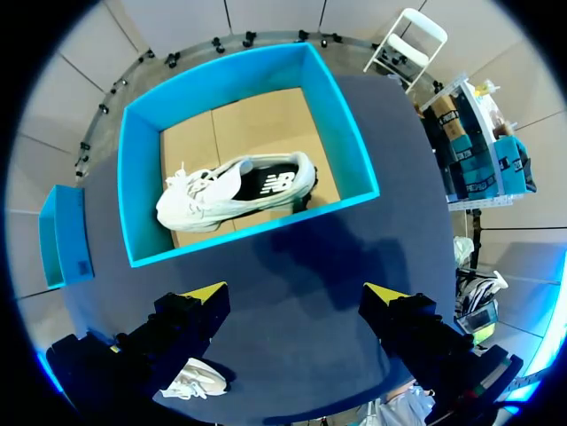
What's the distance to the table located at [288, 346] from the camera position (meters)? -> 0.342 meters
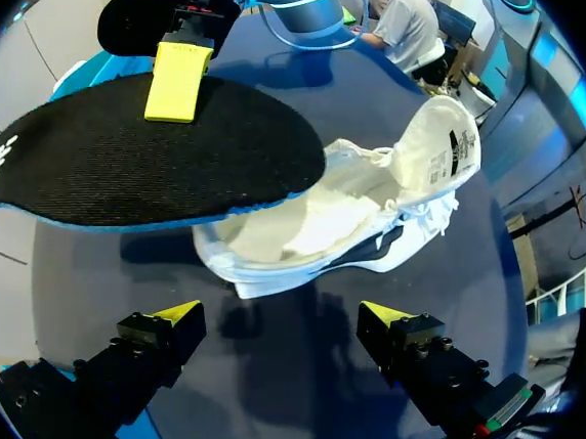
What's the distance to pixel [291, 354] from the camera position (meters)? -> 0.193 meters
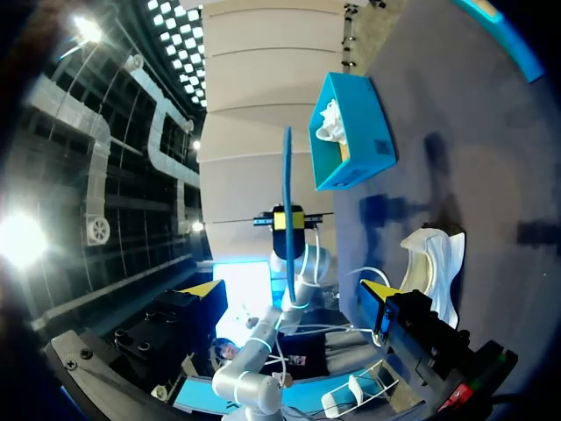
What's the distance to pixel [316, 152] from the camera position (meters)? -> 0.771 meters
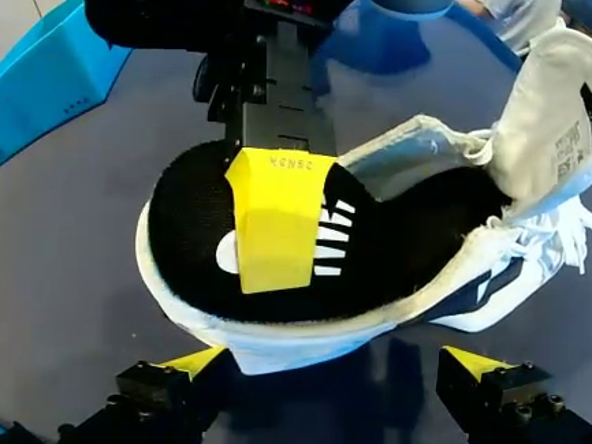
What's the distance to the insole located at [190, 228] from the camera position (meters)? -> 0.076 meters
